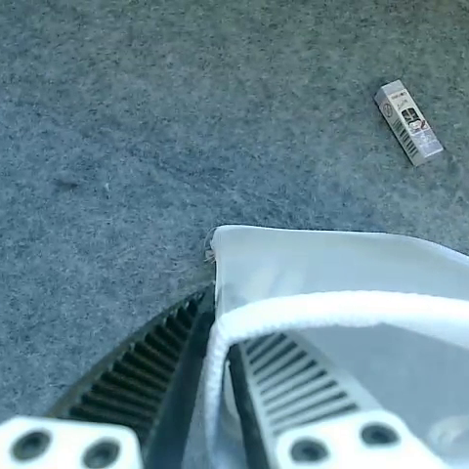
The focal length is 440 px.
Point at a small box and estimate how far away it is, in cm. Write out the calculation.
Position in the image: (408, 124)
Edges: (385, 85), (429, 158)
Size in pixels = √((429 - 385)² + (158 - 85)²) = 85 px
Actual size ≈ 5.9 cm
Depth = focal length · actual size / size in pixels = 440 · 5.9 / 85 = 30.5 cm
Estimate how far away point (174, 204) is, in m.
0.29
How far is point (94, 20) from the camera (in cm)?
33.6
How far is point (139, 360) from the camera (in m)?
0.10
